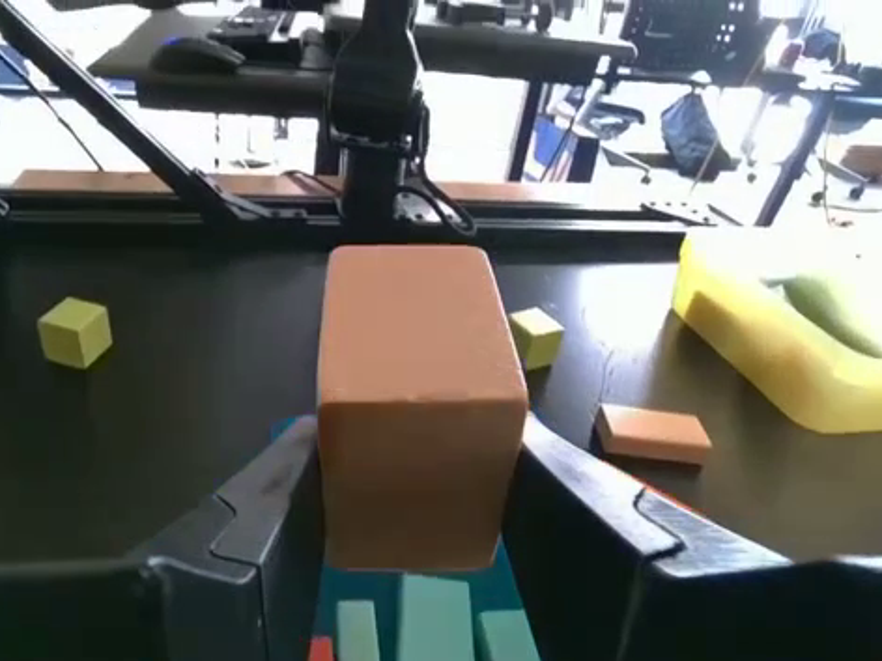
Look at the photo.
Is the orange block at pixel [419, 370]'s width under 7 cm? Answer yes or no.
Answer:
Yes.
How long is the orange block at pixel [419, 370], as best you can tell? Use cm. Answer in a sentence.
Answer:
The true length of the orange block at pixel [419, 370], not its pixel size, is 5.8 cm.
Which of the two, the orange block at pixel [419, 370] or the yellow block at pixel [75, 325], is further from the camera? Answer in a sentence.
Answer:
Given the orange block at pixel [419, 370] and the yellow block at pixel [75, 325], the farther one from the lens is the yellow block.
